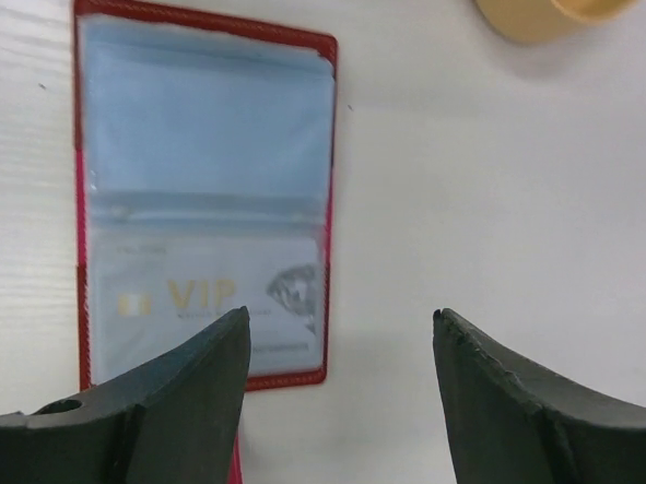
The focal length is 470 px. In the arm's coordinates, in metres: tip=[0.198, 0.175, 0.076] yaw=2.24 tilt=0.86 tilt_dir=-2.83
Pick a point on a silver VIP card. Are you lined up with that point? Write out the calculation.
Silver VIP card: at (172, 279)
Going straight down, the gripper lands at: (288, 288)
Offset right in the picture ~ -0.048 m
Offset up in the picture ~ 0.006 m
Picture right, in the arm's axes = (cos(yaw), sin(yaw)) = (cos(2.24), sin(2.24)) = (-0.620, 0.784)
Picture up, in the arm's axes = (-sin(yaw), cos(yaw)) = (-0.784, -0.620)
Move = offset right * picture right + offset up * picture up = -0.048 * (-0.620, 0.784) + 0.006 * (-0.784, -0.620) = (0.025, -0.041) m
Target = tip + move = (0.198, 0.175) + (0.025, -0.041) = (0.223, 0.134) m
Length of the move = sqrt(0.025**2 + (-0.041)**2) = 0.048 m
Lined up (within 0.02 m)? 0.048 >= 0.02, so no
